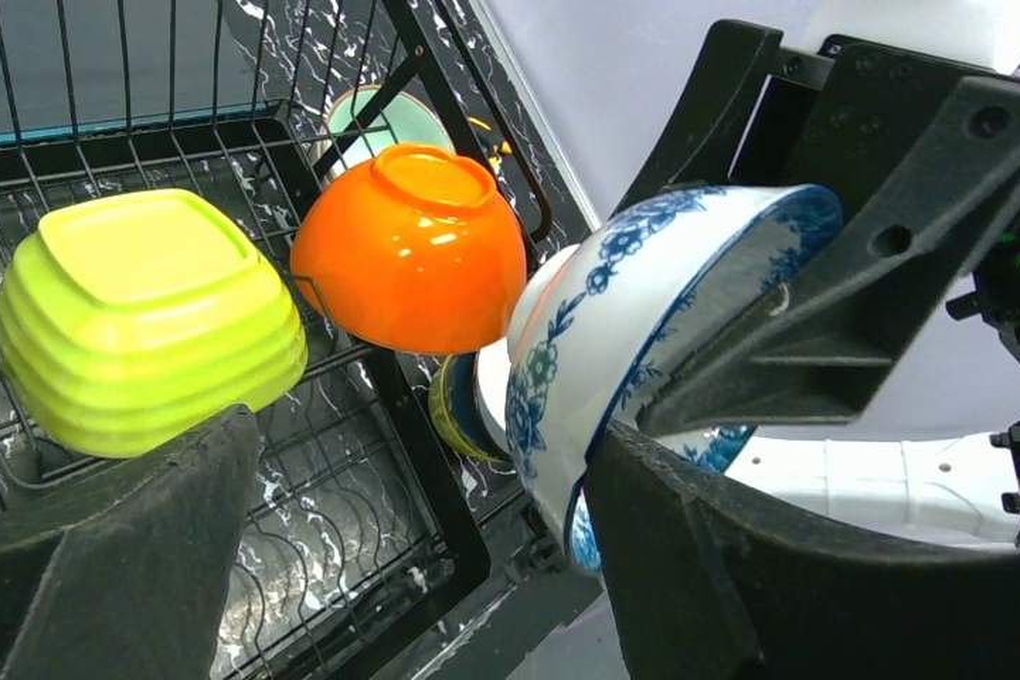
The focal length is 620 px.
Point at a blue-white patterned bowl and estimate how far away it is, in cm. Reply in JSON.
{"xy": [709, 244], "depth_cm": 13.1}
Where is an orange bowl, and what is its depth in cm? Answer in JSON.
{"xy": [408, 244], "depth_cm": 25.3}
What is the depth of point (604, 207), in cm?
83.4
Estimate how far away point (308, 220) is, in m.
0.277
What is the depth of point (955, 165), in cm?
15.1
